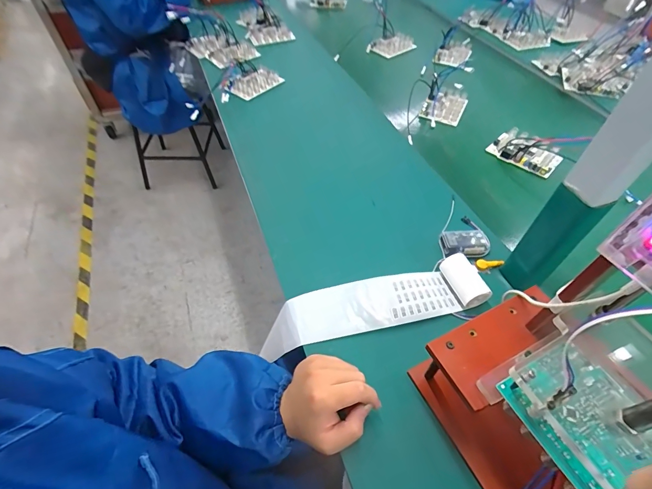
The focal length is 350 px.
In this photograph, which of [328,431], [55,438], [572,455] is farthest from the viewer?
[328,431]

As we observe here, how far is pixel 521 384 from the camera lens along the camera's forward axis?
0.275 m

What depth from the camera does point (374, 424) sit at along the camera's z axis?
1.328 feet

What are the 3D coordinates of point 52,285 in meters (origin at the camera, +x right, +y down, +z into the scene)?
(-1.050, 0.158, 1.327)

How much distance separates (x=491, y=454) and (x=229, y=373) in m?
0.293

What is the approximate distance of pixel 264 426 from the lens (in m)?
0.359

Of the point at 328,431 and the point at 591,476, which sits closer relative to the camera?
the point at 591,476

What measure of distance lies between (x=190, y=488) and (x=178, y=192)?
4.956 feet

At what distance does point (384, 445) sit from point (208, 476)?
0.638 ft

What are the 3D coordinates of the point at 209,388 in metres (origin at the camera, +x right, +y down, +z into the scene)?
(-0.130, 0.161, 0.385)

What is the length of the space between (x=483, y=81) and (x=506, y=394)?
85.5cm

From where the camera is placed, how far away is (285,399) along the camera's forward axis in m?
0.389

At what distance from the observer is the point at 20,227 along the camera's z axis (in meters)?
1.477

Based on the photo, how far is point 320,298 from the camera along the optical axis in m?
0.456

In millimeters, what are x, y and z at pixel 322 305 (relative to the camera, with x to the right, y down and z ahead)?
(-5, 80, 453)

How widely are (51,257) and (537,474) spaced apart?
5.496ft

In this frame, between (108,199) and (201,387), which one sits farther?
(108,199)

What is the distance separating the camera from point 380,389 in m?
0.417

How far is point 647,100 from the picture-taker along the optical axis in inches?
11.23

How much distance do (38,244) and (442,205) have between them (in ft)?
5.111

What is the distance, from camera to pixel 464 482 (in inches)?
13.91

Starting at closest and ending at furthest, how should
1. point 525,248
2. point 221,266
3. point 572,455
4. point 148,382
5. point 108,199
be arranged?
1. point 572,455
2. point 148,382
3. point 525,248
4. point 221,266
5. point 108,199

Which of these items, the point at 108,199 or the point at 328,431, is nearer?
the point at 328,431
